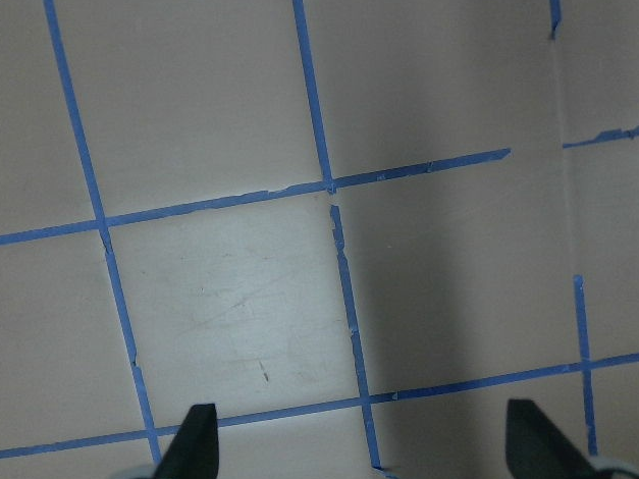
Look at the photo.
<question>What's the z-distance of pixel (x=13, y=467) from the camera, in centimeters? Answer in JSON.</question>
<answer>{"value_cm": 54}</answer>
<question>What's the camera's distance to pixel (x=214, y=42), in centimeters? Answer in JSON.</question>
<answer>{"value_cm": 47}</answer>
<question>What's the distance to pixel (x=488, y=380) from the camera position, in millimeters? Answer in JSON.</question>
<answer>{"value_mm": 514}</answer>
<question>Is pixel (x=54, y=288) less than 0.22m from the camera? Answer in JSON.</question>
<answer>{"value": false}</answer>
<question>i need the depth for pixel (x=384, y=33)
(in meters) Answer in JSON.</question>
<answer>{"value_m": 0.46}</answer>
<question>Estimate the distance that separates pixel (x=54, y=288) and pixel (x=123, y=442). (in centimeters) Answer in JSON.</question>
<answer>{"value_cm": 19}</answer>
